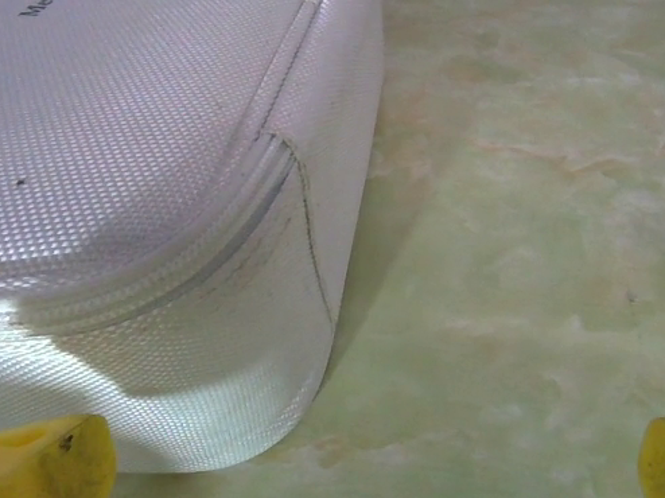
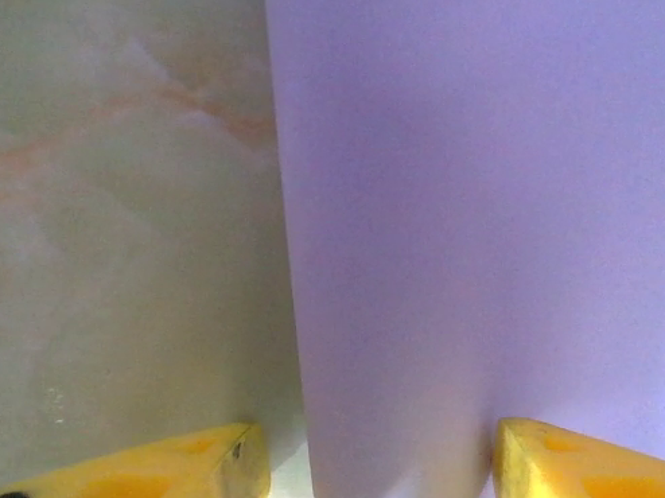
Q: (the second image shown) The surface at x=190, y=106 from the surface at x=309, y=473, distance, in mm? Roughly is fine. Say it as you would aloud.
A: Sixty-seven millimetres.
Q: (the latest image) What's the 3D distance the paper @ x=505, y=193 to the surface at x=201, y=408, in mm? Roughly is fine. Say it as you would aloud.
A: Sixty-two millimetres.
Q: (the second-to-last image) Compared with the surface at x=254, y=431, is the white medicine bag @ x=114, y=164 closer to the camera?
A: Yes.
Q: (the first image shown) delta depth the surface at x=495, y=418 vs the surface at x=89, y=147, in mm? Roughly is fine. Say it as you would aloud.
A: Fifty millimetres.
